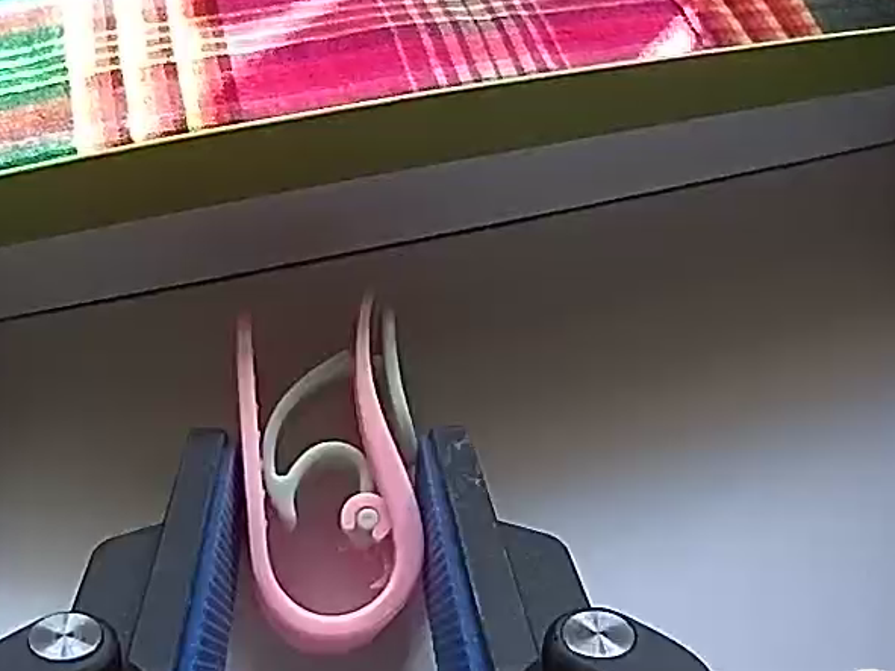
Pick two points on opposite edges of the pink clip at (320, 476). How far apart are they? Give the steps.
Real size ≈ 2.0 cm
Edge pixels: (244, 484), (407, 468)
Size in pixels = √((407 − 244)² + (484 − 468)²) = 164 px
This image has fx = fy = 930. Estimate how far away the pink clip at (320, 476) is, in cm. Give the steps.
Depth = focal length × real size / size in pixels = 930 × 2.0 / 164 = 11.3 cm
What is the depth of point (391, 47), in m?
0.176
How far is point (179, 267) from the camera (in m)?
0.139
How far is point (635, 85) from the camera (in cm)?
13.0
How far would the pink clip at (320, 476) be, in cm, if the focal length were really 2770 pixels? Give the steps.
Depth = focal length × real size / size in pixels = 2770 × 2.0 / 164 = 33.8 cm
